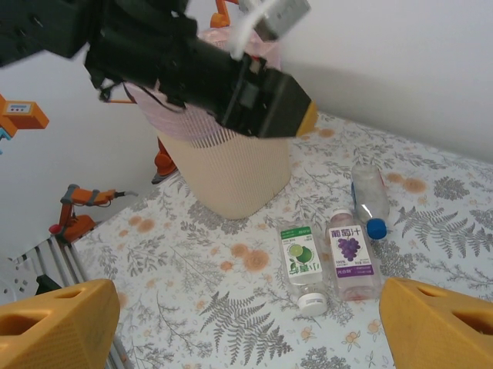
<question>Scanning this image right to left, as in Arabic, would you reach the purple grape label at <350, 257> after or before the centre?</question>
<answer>before</answer>
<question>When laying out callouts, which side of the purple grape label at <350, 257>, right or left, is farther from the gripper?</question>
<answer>right</answer>
